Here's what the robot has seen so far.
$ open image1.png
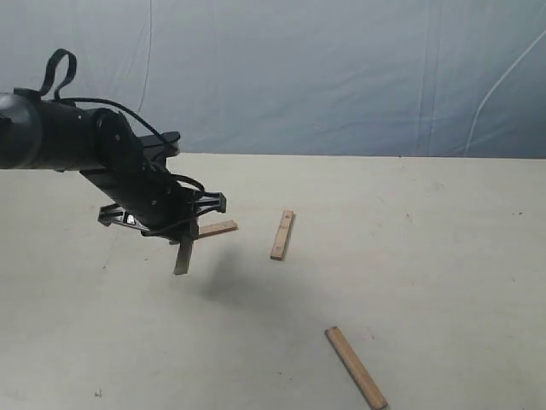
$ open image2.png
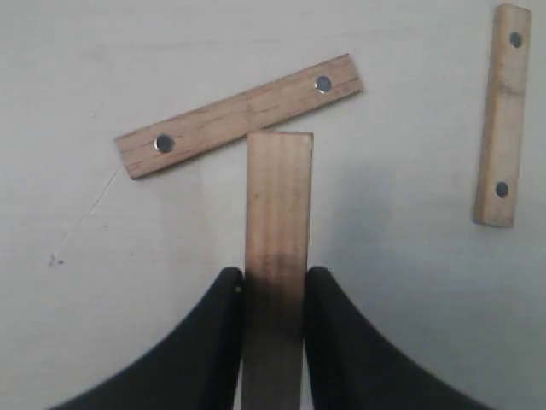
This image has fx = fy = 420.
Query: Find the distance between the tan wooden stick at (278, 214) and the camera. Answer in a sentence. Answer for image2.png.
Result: The tan wooden stick at (278, 214) sits 0.103 meters from the camera.
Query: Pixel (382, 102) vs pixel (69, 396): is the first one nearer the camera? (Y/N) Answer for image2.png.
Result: N
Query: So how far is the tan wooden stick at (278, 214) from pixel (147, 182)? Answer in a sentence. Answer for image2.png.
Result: The real-world distance between the tan wooden stick at (278, 214) and pixel (147, 182) is approximately 0.098 meters.
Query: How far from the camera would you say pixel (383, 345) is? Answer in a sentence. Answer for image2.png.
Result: Measured from the camera, pixel (383, 345) is 0.074 meters away.
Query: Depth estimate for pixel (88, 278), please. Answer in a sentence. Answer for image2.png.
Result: In camera coordinates, pixel (88, 278) has a depth of 0.175 meters.
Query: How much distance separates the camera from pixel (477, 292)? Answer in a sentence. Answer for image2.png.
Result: Judging by eye, pixel (477, 292) is 0.217 meters from the camera.
